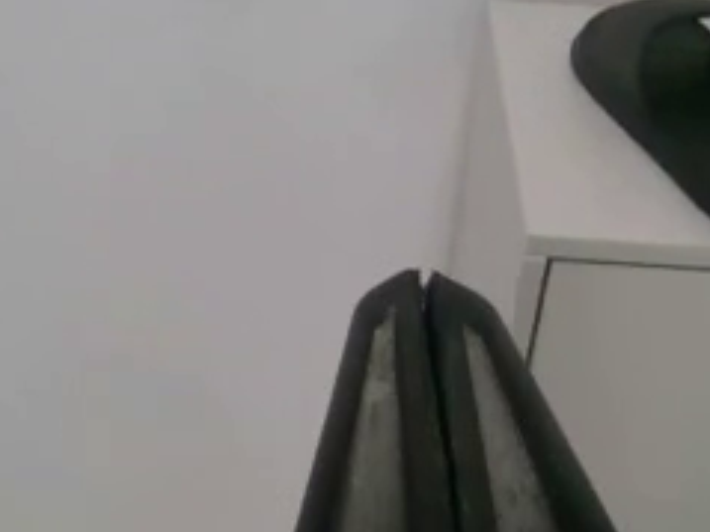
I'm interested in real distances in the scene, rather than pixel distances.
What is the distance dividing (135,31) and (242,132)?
0.084 meters

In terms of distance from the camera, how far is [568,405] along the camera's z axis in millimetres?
366

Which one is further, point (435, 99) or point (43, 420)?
point (43, 420)

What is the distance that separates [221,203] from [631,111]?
0.301 m

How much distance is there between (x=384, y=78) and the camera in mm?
572

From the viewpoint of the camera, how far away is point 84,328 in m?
0.677

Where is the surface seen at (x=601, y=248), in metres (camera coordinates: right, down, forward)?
(0.084, -0.006, 0.329)

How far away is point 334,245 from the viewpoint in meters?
0.632

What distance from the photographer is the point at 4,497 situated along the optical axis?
30.66 inches

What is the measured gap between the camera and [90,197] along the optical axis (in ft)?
2.030

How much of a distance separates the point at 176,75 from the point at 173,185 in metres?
0.073

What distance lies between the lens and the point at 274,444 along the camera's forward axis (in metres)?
0.733

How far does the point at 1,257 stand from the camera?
0.646 meters

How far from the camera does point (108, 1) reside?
55.1 cm

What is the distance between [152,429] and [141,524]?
0.113 m

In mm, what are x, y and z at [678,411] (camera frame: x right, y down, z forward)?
(125, 57, 369)

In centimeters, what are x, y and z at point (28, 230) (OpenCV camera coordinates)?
(-21.4, -2.3, 63.4)

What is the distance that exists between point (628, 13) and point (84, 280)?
0.396 meters

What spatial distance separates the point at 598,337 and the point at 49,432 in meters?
0.514

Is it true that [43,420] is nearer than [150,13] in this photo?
No
